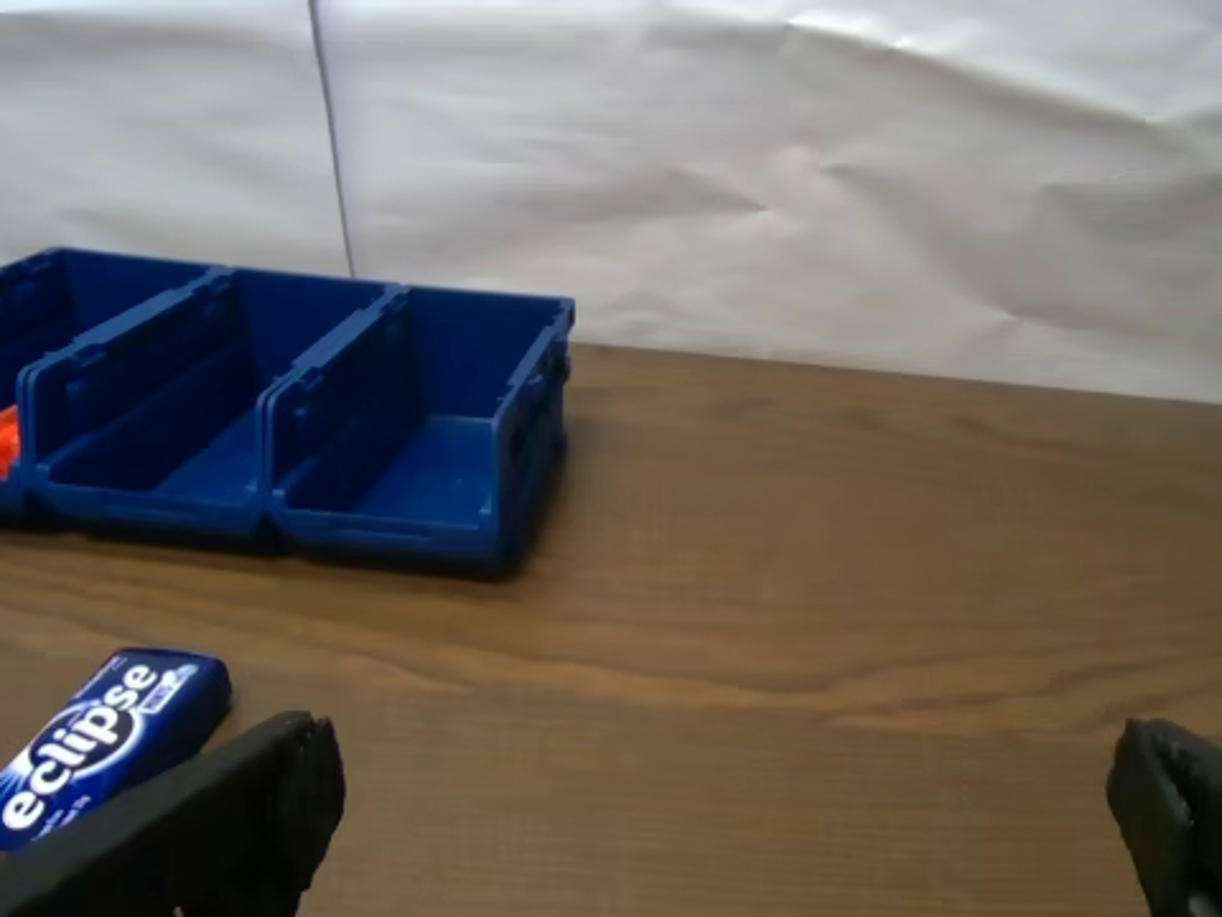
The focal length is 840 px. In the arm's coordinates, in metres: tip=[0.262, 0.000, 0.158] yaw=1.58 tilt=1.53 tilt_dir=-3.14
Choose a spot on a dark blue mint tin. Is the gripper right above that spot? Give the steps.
Dark blue mint tin: at (141, 717)
Going straight down, the gripper lands: below the picture
Error right in the picture ≈ -0.179 m
Error up in the picture ≈ 0.112 m
Picture right, in the arm's axes = (cos(yaw), sin(yaw)) = (cos(1.58), sin(1.58)) = (-0.009, 1.000)
Picture up, in the arm's axes = (-sin(yaw), cos(yaw)) = (-1.000, -0.009)
Move = error right × picture right + error up × picture up = -0.179 × (-0.009, 1.000) + 0.112 × (-1.000, -0.009) = (-0.110, -0.180) m
New position = tip + move = (0.262, 0.000) + (-0.110, -0.180) = (0.152, -0.180) m
Length of the move = √((-0.110)² + (-0.180)²) = 0.211 m
Lined up (within 0.02 m)? 0.211 ≥ 0.02, so no
